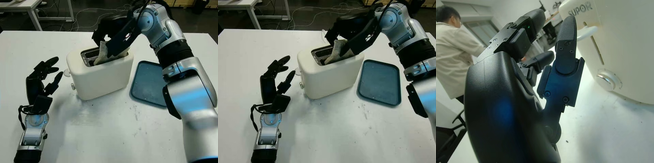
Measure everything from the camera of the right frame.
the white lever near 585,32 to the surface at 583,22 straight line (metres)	0.018
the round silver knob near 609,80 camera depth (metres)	0.148
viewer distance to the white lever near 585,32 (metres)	0.112
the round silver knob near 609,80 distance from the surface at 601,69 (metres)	0.021
